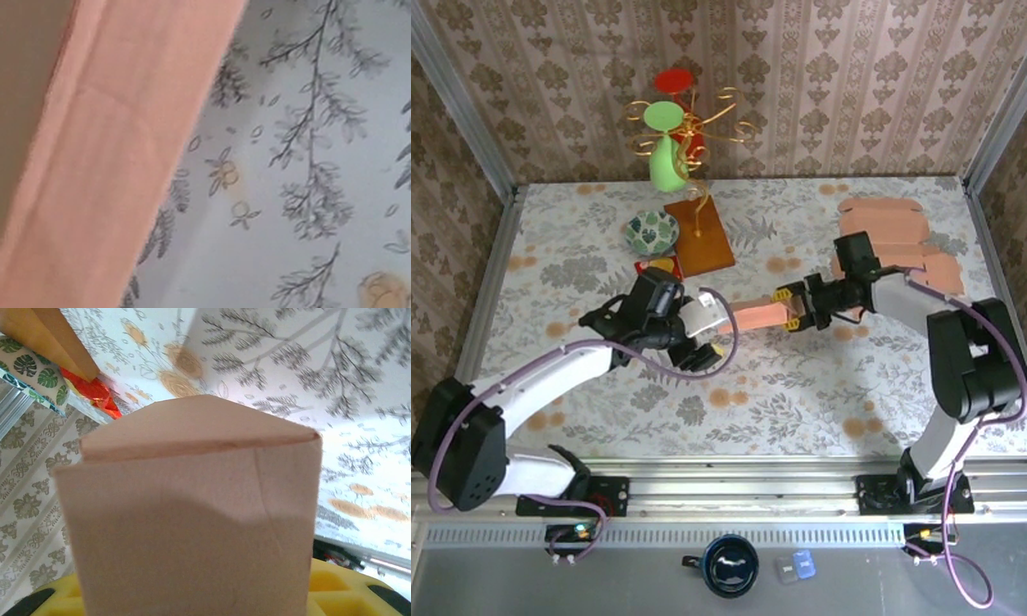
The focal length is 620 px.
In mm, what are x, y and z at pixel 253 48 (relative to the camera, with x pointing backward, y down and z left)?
(-246, -41, -18)

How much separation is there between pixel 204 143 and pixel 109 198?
11.2 cm

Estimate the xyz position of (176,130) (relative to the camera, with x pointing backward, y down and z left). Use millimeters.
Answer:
(-126, -5, 6)

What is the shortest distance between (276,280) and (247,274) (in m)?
0.010

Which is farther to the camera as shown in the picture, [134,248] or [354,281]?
[354,281]

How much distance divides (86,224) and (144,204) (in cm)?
1.3

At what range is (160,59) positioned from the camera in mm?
121

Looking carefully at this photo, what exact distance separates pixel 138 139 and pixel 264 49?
13.3 cm

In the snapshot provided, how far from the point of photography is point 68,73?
4.48 inches

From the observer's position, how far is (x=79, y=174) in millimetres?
120

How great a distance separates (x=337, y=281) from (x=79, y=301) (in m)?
0.113

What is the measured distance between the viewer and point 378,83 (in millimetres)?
238

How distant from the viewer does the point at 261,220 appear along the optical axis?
0.725ft

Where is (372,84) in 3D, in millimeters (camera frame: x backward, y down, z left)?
(-238, -26, -62)

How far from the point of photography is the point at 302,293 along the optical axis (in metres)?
0.211

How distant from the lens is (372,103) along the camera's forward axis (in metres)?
0.235

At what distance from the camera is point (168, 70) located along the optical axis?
0.122m

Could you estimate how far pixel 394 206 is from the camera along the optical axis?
0.221 meters

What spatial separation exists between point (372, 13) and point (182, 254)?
120 mm
